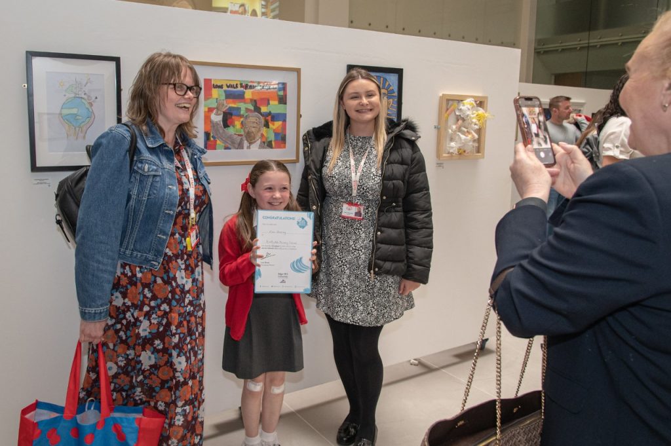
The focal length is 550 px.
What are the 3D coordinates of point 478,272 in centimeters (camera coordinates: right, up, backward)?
(111, -39, -426)

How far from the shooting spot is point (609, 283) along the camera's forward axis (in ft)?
3.22

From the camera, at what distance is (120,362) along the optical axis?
2217 millimetres

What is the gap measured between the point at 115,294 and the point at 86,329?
0.57 feet

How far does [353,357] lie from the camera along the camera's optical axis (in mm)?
2979

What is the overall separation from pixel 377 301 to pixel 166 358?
1112 mm

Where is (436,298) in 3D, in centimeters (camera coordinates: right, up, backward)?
(75, -56, -405)

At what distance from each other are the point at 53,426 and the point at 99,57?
161 centimetres

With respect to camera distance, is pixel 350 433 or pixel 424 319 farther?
pixel 424 319

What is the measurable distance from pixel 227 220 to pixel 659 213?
2293 millimetres

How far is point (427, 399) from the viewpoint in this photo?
3.72 m

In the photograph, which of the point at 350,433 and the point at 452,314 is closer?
the point at 350,433

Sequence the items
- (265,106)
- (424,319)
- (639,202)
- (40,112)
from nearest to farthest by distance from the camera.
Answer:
1. (639,202)
2. (40,112)
3. (265,106)
4. (424,319)

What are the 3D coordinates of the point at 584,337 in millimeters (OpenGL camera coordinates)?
(515, -238, -1134)

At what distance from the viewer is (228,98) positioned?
9.64 ft

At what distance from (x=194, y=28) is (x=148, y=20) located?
0.74ft

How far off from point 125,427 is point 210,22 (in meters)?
1.97

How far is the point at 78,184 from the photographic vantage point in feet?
7.29

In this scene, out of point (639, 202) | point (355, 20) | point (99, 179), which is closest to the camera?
point (639, 202)

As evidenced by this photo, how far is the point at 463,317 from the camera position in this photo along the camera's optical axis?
425 centimetres

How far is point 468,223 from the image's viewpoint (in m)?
4.10

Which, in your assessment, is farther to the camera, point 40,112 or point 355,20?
point 355,20

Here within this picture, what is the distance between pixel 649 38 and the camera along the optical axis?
1080 mm
